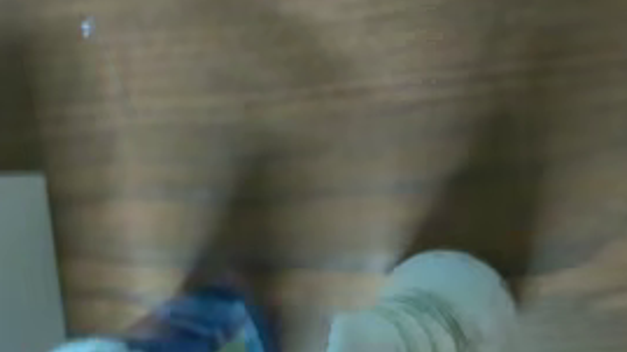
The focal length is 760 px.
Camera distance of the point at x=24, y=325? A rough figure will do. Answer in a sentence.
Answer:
It's roughly 28 cm from the lens.
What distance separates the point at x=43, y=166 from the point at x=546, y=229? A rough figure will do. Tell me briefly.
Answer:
Somewhere around 19 cm.
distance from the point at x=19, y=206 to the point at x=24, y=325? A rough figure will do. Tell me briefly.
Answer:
Roughly 4 cm in a straight line.
